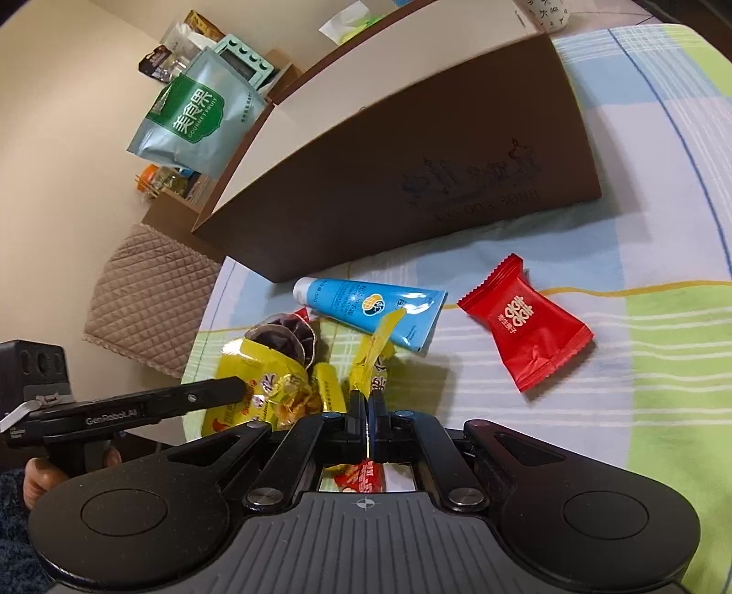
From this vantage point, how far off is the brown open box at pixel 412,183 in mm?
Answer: Estimated at 204 mm.
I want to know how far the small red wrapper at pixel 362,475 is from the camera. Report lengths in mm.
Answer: 185 mm, roughly.
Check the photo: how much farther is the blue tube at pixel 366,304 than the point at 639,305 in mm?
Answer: 115 mm.
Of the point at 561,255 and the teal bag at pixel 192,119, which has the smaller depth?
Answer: I'd say the point at 561,255.
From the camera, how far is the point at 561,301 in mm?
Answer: Roughly 170 mm.
